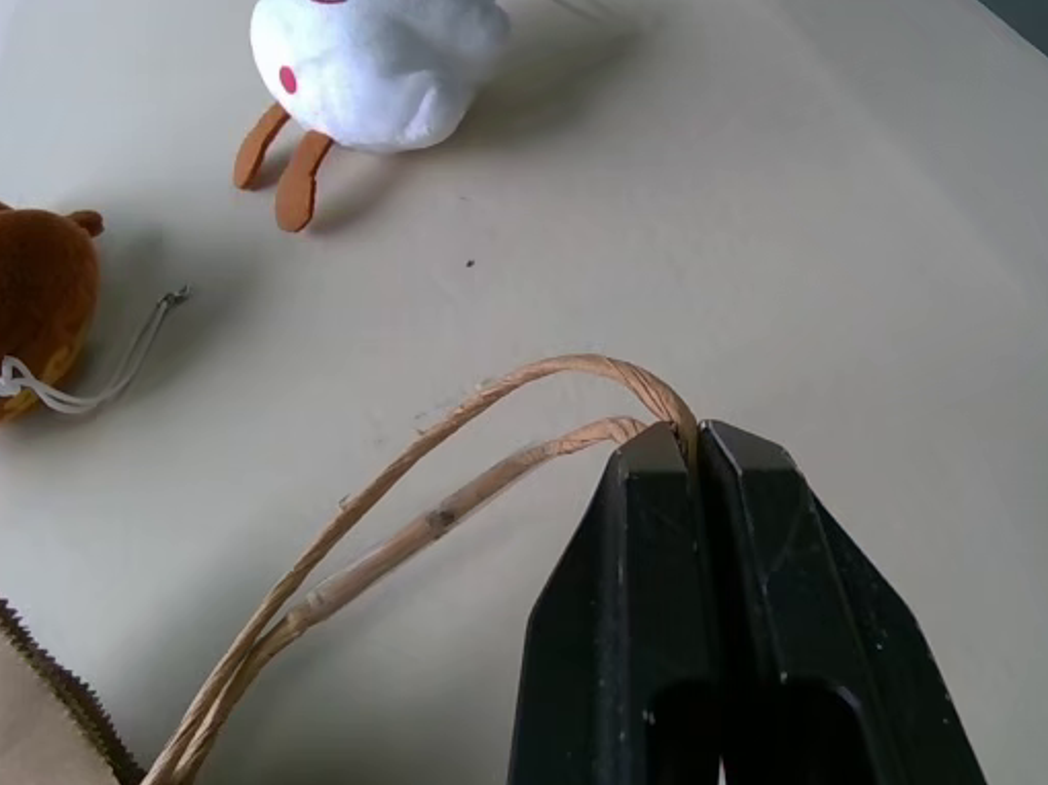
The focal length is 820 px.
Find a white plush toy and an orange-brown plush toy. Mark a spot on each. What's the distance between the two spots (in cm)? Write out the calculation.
White plush toy: pixel (379, 38), depth ~ 21.1 cm
Orange-brown plush toy: pixel (31, 262), depth ~ 19.8 cm
Offset in the image plane ~ 10.2 cm
Depth offset = 21.1 - 19.8 = 1.3 cm
Total distance = sqrt(offset in the image plane**2 + depth offset**2) = sqrt(10.2**2 + 1.3**2) = 10.3 cm
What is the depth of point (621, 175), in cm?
20.6
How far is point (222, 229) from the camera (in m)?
0.223
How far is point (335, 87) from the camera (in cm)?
21.5
